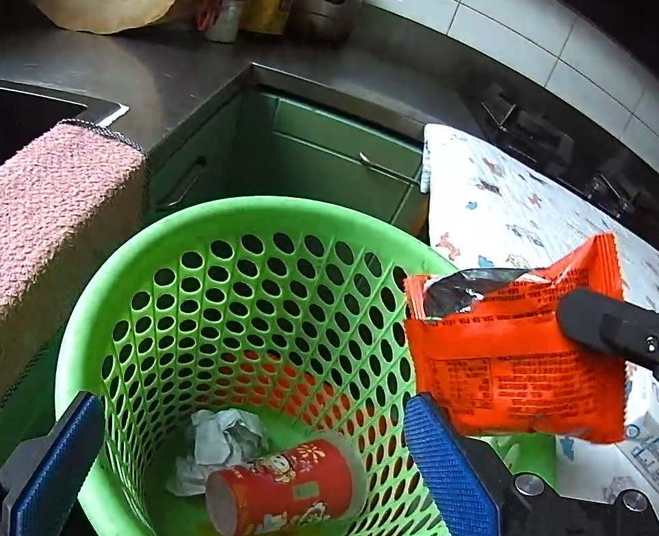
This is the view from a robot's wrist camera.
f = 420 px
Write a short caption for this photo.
Sorting trash in a kitchen
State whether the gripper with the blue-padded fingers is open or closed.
Open
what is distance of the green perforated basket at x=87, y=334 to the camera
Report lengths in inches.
Close to 6.2 in.
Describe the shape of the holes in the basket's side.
Round to oval
